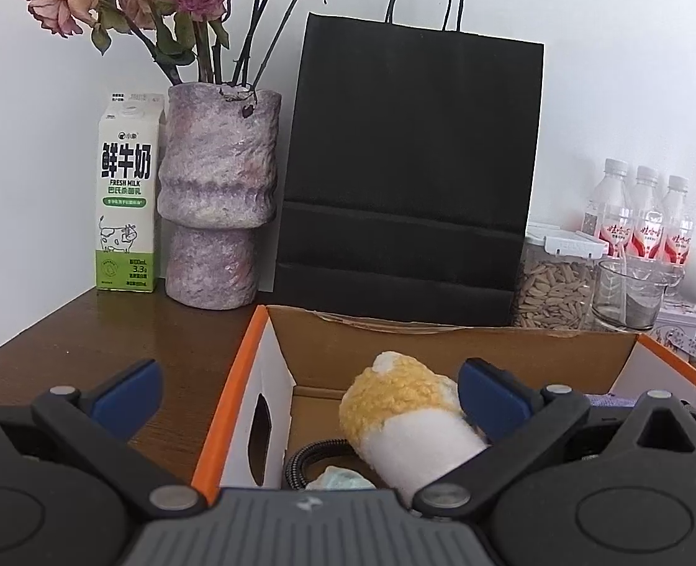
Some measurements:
Quick one: depth of the surface at (495, 387) in centimeters? Answer in a sentence. Its depth is about 12 cm.
Quick one: depth of the surface at (149, 86) in centimeters? Answer in a sentence. Its depth is about 53 cm.
Quick one: depth of the surface at (367, 182) in centimeters? Answer in a sentence. Its depth is about 46 cm.
Quick one: depth of the surface at (216, 302) in centimeters? Answer in a sentence. Its depth is about 49 cm.
Quick one: depth of the surface at (226, 365) in centimeters? Answer in a sentence. Its depth is about 38 cm.
